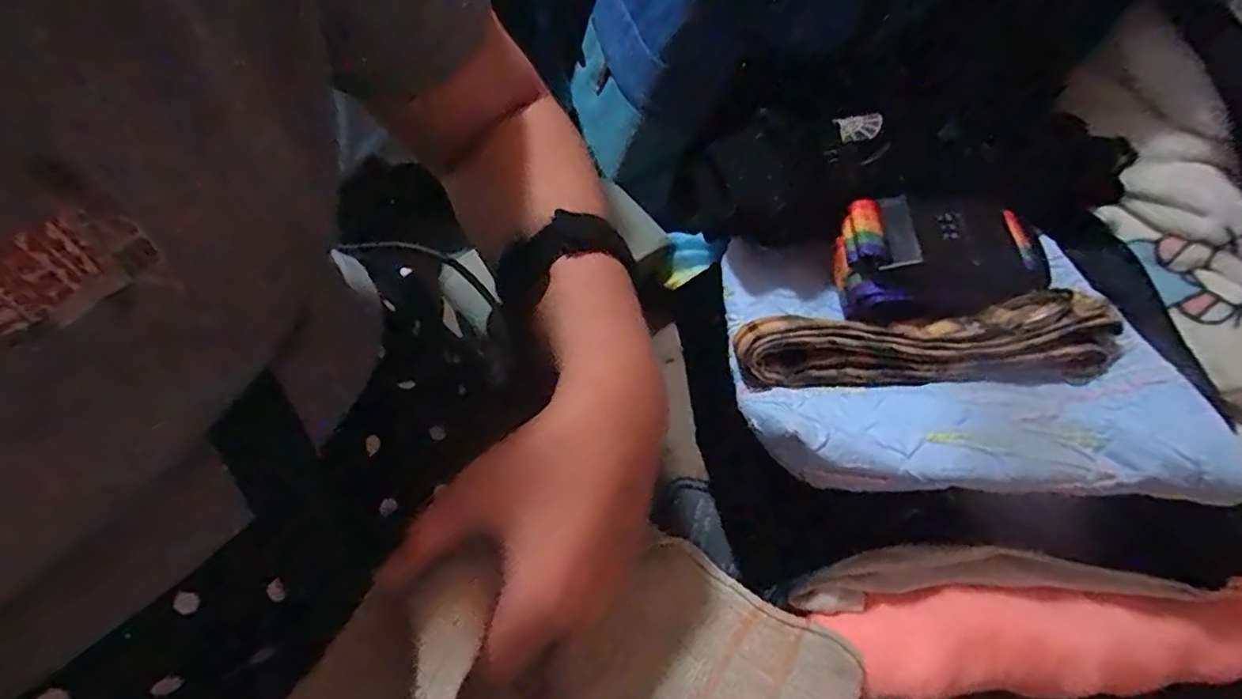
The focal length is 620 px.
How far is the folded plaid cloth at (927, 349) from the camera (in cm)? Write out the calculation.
Edges: (731, 341), (1118, 336)
True size ≈ 19.8 cm
Size in pixels = sqrt((1118 - 731)^2 + (341 - 336)^2) = 387 px
Distance = focal length * true size / size in pixels = 620 * 19.8 / 387 = 31.7 cm
